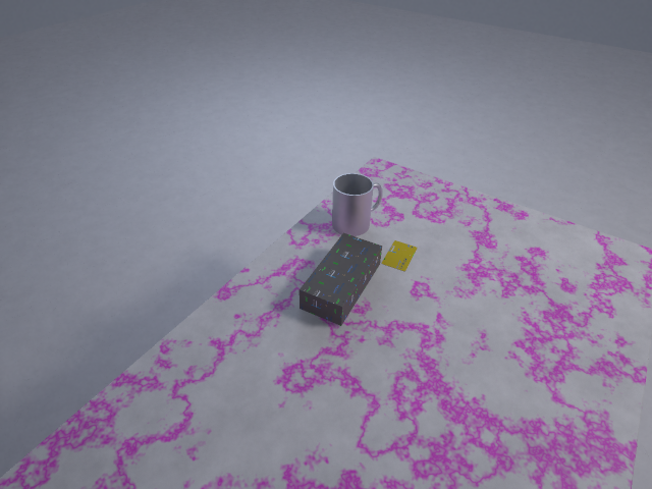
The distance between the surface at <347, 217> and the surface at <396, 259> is 14.1cm.
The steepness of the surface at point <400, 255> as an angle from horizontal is 0°.
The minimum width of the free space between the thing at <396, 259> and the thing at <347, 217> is 6.8cm.
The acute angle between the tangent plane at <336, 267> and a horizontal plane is 0°.
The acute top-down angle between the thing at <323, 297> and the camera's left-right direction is 62°.
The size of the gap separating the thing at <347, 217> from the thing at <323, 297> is 5.4cm.
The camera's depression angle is 41°.
